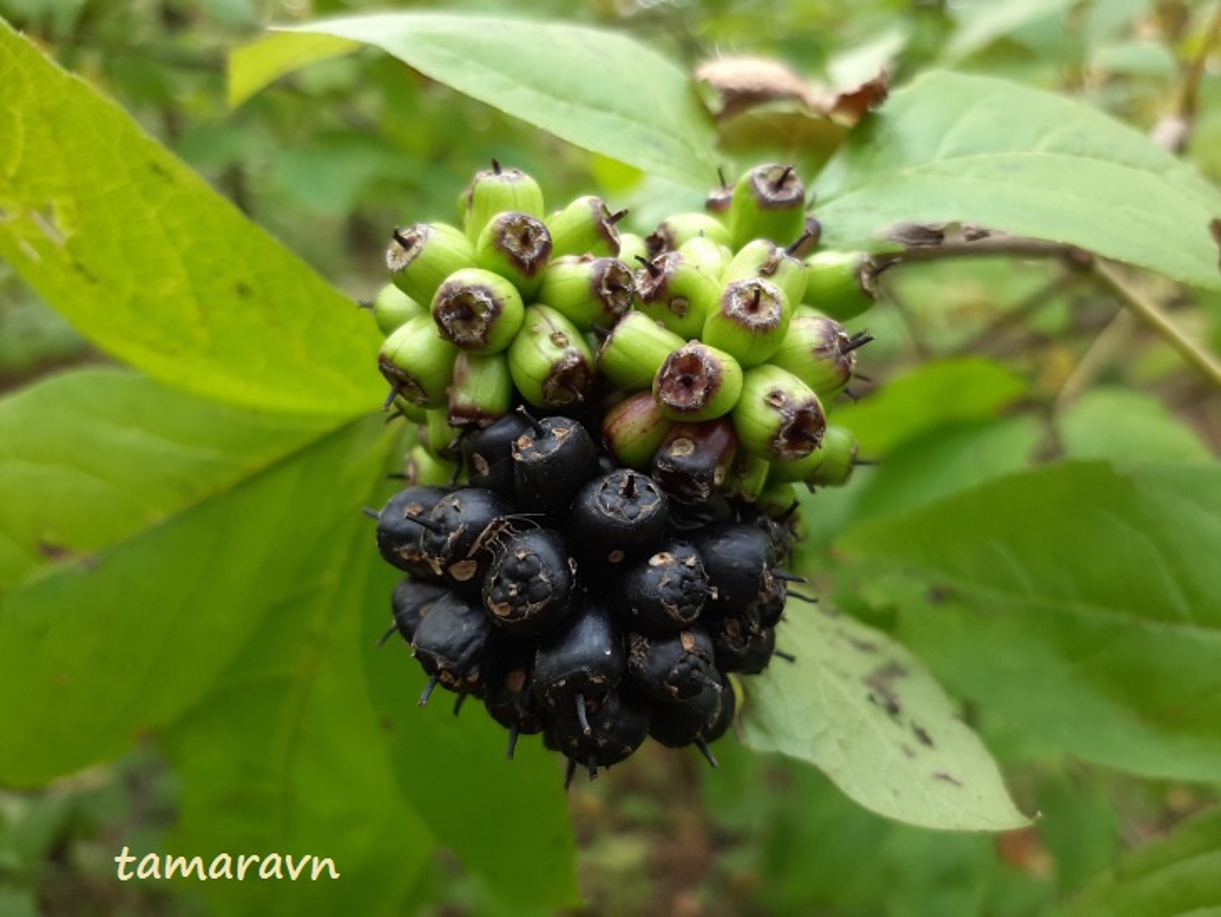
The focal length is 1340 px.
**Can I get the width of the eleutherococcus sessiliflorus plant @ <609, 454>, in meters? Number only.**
0.042

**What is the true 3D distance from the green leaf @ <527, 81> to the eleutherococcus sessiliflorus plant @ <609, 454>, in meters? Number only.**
0.043

